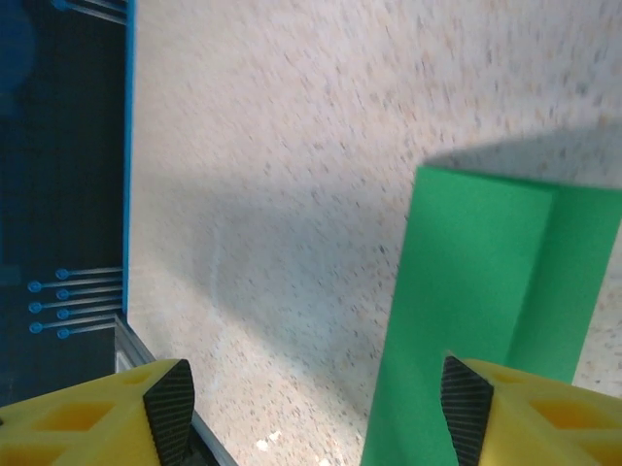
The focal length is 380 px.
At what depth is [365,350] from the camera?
0.245 m

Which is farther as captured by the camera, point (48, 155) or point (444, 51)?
point (48, 155)

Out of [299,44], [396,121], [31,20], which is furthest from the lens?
[31,20]

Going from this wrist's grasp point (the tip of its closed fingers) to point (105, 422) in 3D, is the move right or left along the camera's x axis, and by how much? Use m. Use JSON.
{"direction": "left", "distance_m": 0.036}

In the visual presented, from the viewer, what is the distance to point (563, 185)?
0.155 m

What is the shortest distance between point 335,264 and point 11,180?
1.975ft

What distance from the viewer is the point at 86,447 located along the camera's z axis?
0.056 metres

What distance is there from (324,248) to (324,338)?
0.065m

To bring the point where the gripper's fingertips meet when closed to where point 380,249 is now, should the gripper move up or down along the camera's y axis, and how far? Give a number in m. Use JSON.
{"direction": "up", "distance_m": 0.027}

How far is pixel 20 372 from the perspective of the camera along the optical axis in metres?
0.655

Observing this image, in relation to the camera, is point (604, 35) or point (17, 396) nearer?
point (604, 35)

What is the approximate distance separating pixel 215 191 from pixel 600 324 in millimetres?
337

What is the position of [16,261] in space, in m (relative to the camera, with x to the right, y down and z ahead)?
(-0.487, 0.041, 0.618)

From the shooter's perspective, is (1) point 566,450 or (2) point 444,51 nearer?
(1) point 566,450

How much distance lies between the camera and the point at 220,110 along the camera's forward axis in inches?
15.07

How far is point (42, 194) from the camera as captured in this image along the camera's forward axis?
2.043ft

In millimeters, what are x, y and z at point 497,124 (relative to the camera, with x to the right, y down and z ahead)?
(87, -53, 178)

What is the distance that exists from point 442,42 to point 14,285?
72.9 cm

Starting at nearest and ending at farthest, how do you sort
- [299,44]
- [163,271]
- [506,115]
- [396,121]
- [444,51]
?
[506,115] → [444,51] → [396,121] → [299,44] → [163,271]

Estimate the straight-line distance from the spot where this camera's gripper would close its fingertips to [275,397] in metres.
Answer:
0.255

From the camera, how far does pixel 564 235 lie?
0.454ft

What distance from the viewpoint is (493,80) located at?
0.179 metres

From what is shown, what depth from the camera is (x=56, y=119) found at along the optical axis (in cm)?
61.4

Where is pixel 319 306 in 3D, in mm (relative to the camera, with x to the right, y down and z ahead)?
(5, 51, 277)

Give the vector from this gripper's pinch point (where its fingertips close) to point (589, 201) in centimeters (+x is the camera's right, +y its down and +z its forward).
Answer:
(10.2, -4.8, 4.8)

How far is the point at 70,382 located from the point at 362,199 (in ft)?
2.414

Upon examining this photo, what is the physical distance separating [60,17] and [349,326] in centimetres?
67.2
